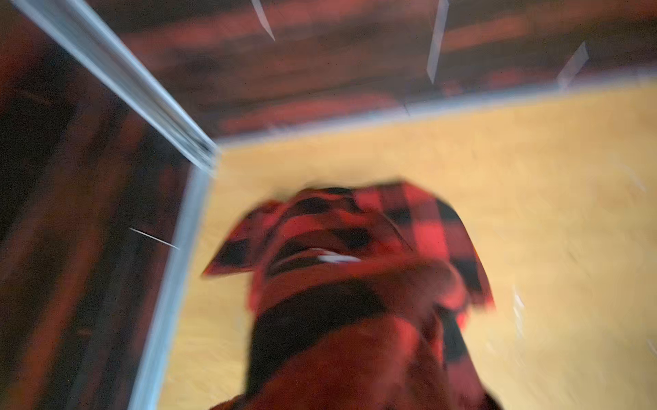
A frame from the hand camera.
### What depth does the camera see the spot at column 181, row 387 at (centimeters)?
I'd estimate 28.6 centimeters.

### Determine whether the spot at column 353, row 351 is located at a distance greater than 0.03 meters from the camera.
Yes.

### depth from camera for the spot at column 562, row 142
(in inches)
About 13.1 inches from the camera.

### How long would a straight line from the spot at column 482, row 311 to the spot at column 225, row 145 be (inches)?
The distance is about 18.9 inches.

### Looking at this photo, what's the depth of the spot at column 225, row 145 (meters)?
That's 0.447 meters.

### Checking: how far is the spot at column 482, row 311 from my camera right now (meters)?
0.265 meters.

